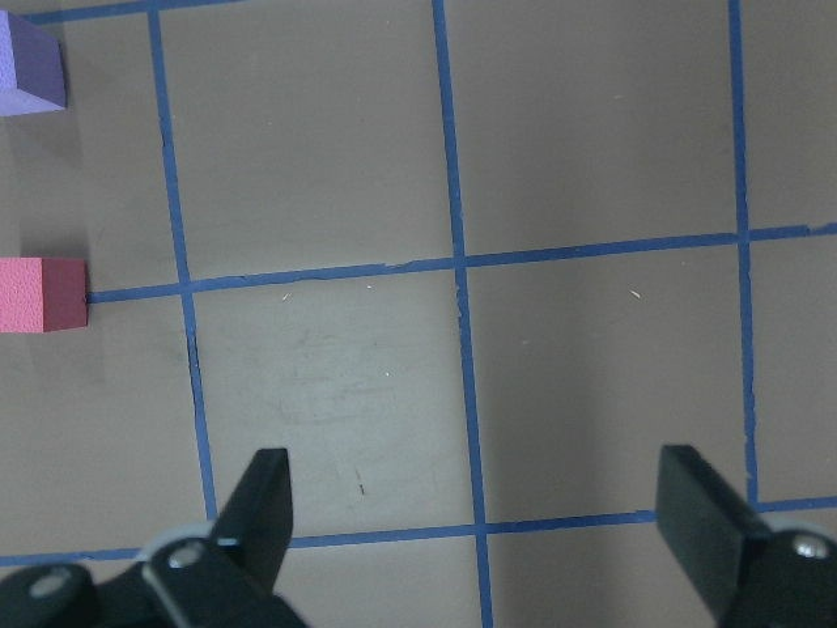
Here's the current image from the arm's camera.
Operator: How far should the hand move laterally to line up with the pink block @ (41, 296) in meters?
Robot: left by 0.321
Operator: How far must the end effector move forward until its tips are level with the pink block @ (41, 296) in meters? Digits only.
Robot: 0.312
